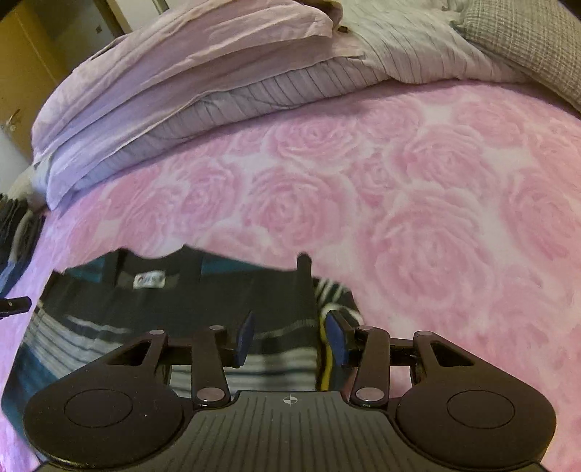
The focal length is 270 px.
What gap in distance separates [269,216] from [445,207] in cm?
18.0

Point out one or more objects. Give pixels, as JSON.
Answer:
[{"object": "grey checked pillow", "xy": [527, 36]}]

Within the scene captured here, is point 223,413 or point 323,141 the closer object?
point 223,413

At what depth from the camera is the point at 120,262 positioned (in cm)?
32.0

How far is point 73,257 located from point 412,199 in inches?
20.70

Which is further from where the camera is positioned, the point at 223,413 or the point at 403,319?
the point at 403,319

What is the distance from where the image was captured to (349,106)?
1.167 ft

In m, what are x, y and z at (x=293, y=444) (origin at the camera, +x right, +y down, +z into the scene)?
(0.003, 0.038, 0.044)

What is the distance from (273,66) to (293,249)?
268mm

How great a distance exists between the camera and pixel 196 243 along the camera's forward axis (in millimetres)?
299

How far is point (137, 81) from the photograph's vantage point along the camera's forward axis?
33.8 centimetres

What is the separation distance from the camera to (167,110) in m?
0.38

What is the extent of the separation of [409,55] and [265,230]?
34.0 centimetres

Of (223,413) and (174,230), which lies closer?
(223,413)

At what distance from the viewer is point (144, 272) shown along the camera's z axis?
295 mm

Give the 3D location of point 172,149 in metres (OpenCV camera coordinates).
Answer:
(-0.194, -0.190, 0.453)

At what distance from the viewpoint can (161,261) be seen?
295mm

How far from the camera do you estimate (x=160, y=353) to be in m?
0.07
